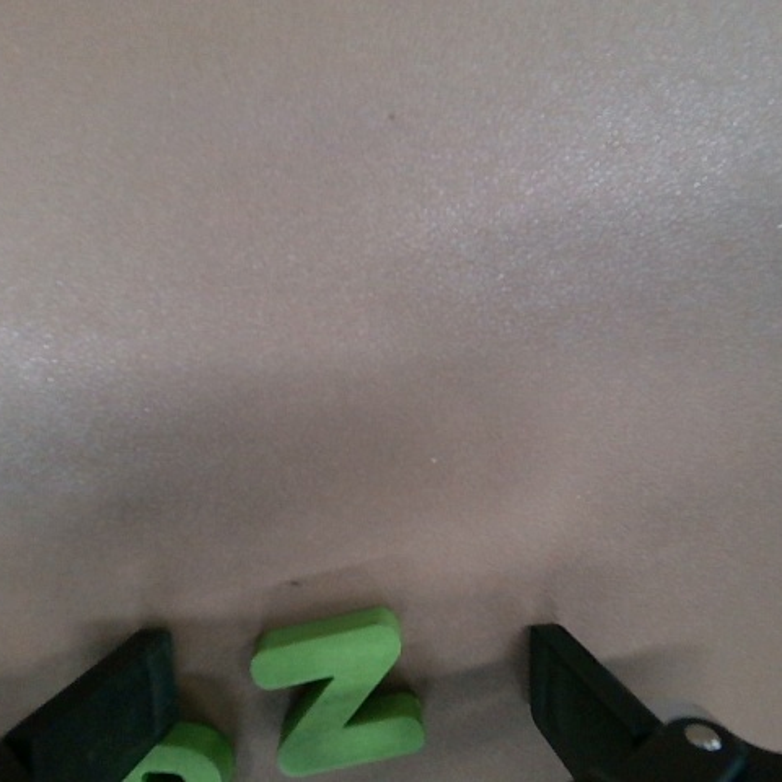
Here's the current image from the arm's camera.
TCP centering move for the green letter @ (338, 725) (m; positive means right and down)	(-0.002, 0.005)
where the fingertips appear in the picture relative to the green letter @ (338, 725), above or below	above
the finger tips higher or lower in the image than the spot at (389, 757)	higher
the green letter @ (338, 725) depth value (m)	0.130
